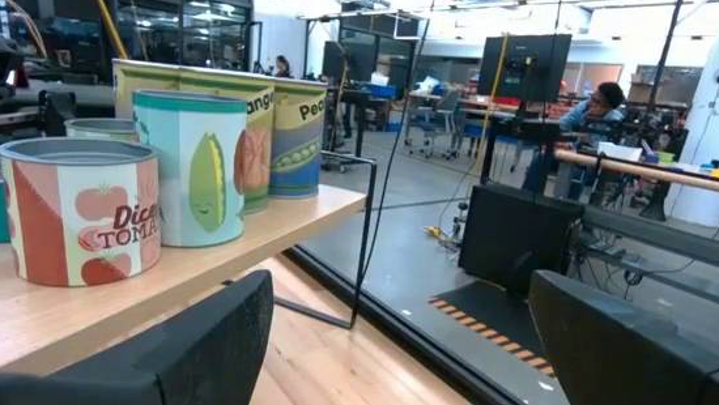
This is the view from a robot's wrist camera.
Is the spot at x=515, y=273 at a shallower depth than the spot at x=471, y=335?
no
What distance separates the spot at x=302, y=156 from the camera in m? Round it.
It's roughly 0.4 meters from the lens.
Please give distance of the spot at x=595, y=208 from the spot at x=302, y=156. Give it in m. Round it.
Best guess: 2.4 meters.
